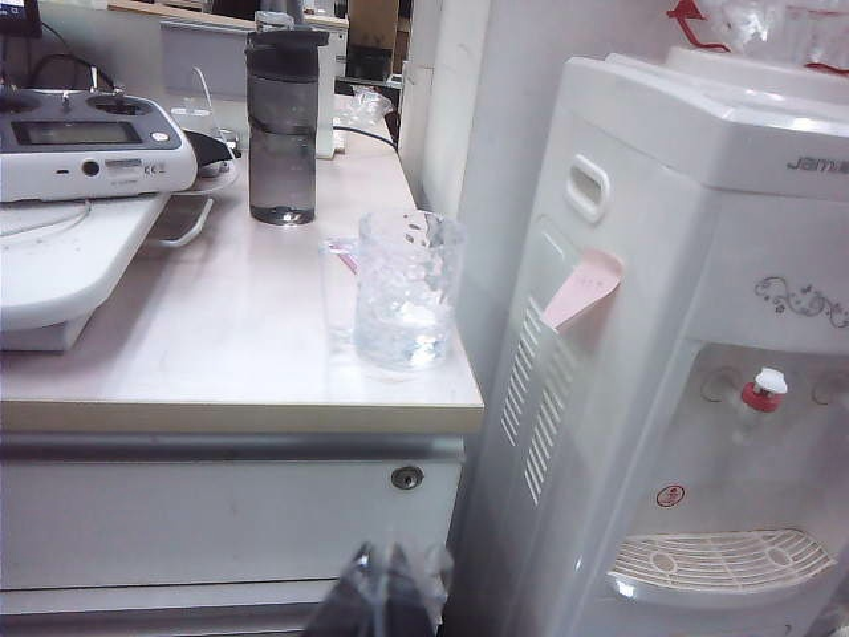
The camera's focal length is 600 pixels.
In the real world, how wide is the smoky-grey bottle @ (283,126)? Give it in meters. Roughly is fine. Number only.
0.07
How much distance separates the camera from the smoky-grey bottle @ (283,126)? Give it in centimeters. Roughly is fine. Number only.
61
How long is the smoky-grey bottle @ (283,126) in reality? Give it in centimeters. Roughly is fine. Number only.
19
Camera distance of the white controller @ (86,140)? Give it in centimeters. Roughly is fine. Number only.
48
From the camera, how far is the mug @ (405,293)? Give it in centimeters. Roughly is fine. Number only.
42
